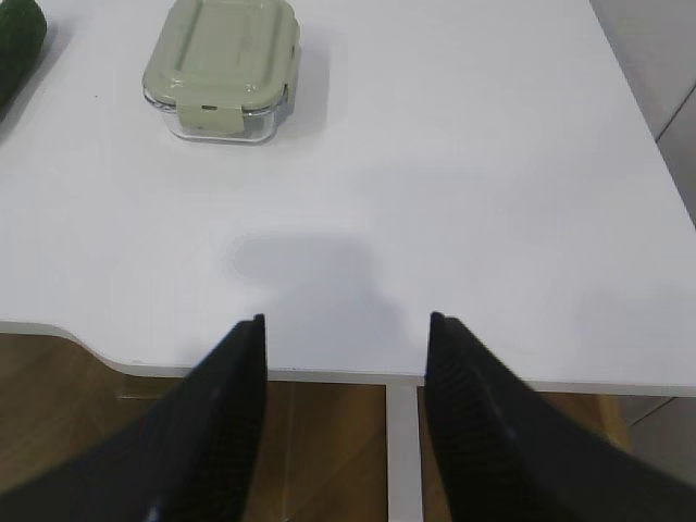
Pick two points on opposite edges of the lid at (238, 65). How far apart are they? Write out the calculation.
True size: about 9.8 cm
Edges: (148, 65), (290, 65)
Apparent size = 290 - 148 = 142 px
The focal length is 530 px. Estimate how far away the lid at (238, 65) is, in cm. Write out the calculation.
Depth = focal length * true size / apparent size = 530 * 9.8 / 142 = 36.6 cm
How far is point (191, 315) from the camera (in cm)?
33.2
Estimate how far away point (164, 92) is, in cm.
36.9
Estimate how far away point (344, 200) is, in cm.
39.6
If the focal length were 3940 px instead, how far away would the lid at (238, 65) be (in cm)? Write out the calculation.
Depth = focal length * true size / apparent size = 3940 * 9.8 / 142 = 271.9 cm
